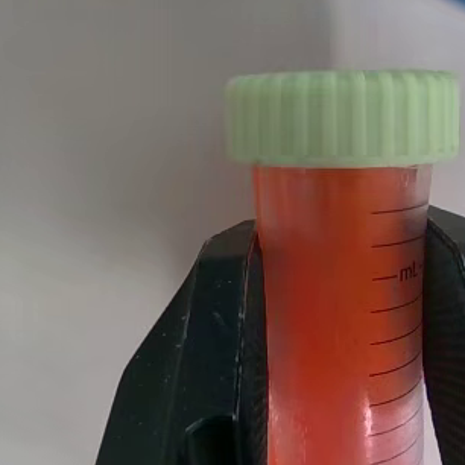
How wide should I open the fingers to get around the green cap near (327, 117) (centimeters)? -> 1.2 cm
